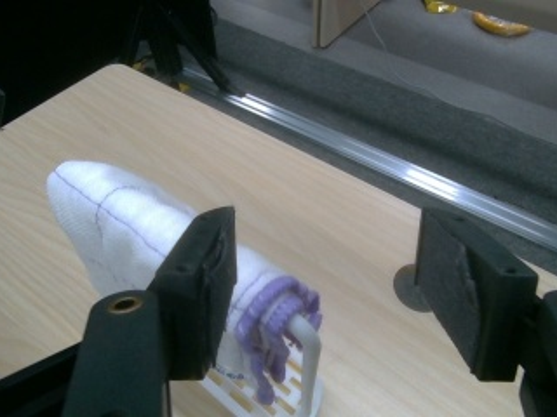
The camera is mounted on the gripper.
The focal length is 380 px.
[request] Estimate the camera's range to the metal rail near (x=446, y=186). Round it.
[reply] Somewhere near 119 cm.
[request] Tell me the distance from the camera to the cloth near (x=119, y=223). Round it.
[reply] About 17 cm from the camera.
[request] Is the surface at (x=14, y=190) more in the foreground than the surface at (x=530, y=145)?
[reply] yes
[request] The cloth near (x=119, y=223) to the metal rail near (x=446, y=186), how far? Round it.
[reply] Straight line: 119 cm.
[request] Could you estimate how far the surface at (x=523, y=46) is from the camera? Round it.
[reply] The depth is 164 cm.
[request] what is distance of the surface at (x=545, y=216) to the camera
Round it.
[reply] Maybe 112 cm.
